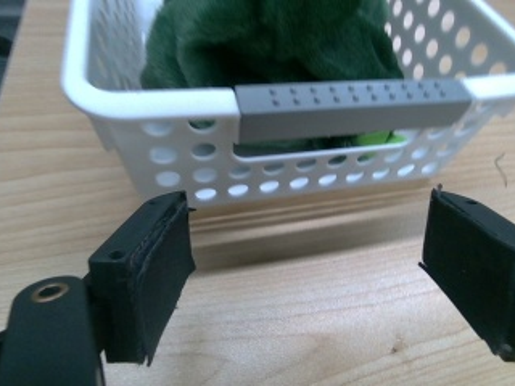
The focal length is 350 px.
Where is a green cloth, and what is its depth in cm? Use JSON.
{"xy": [269, 41], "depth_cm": 13.0}
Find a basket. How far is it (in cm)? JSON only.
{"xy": [116, 113], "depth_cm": 9.3}
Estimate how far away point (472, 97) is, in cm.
11.7
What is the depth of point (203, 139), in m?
0.116
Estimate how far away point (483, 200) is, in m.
0.190
